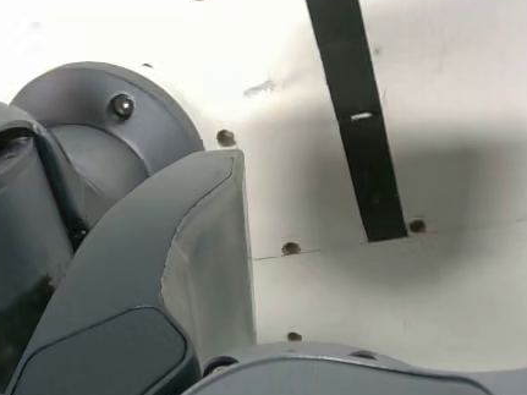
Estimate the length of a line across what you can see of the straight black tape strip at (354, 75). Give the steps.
True span ≈ 1.9 cm
Edge pixels: (327, 82), (373, 72)
Span in the image = √((373 - 327)² + (82 - 72)²) = 47 px
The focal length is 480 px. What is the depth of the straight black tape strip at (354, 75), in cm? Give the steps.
Distance = focal length · true span / span in the image = 480 · 1.9 / 47 = 19.4 cm
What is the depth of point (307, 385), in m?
0.057
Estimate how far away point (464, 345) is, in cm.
27.0
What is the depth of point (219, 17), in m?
0.199
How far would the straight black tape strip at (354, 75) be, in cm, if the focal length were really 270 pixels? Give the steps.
Distance = focal length · true span / span in the image = 270 · 1.9 / 47 = 10.9 cm
